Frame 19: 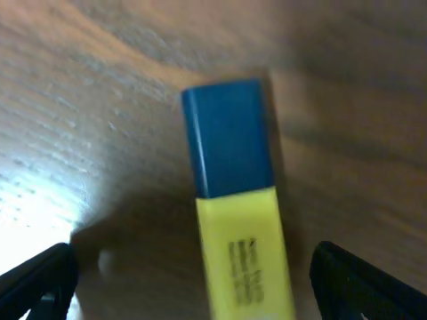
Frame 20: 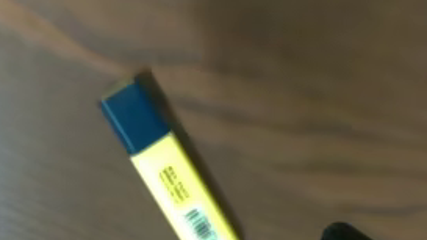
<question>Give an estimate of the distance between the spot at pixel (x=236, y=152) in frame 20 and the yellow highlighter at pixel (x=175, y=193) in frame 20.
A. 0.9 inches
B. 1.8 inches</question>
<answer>B</answer>
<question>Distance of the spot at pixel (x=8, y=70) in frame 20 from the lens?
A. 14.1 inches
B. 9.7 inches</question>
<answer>B</answer>
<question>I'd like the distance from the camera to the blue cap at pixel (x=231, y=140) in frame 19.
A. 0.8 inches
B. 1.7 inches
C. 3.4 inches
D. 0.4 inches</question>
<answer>C</answer>
